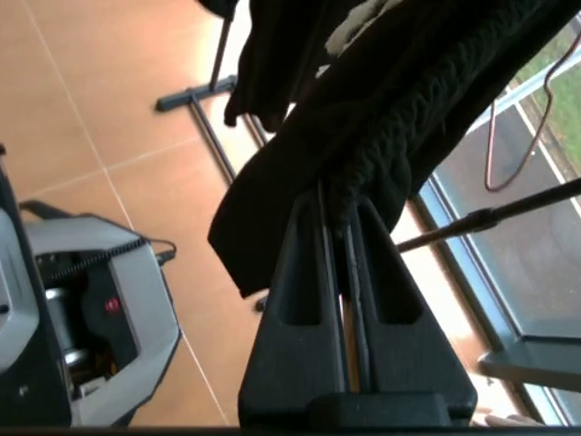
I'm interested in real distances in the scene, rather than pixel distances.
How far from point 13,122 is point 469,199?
1.50m

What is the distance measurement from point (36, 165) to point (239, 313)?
748mm

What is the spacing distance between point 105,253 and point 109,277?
5.9 centimetres

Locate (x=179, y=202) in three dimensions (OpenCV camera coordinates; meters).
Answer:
(-0.348, -0.046, 1.236)

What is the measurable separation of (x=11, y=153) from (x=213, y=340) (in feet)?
2.68

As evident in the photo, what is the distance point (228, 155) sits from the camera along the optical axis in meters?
1.31

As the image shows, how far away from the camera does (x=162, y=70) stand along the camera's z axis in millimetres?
1333

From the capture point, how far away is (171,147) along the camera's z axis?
4.185 feet

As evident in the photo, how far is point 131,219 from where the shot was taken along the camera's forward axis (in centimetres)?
119.6

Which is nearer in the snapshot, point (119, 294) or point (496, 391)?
point (119, 294)

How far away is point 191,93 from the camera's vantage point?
4.386 feet

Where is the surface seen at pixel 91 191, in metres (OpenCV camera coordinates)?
(-0.603, -0.078, 1.190)

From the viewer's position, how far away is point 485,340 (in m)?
1.37

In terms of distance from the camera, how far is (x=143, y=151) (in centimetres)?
125.5

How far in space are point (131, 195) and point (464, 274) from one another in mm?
1142

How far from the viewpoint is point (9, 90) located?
1.20 metres

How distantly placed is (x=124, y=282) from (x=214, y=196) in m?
0.43

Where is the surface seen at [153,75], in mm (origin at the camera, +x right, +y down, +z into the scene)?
(-463, -479, 1323)

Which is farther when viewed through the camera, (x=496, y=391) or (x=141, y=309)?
(x=496, y=391)

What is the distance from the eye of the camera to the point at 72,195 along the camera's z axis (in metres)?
1.17
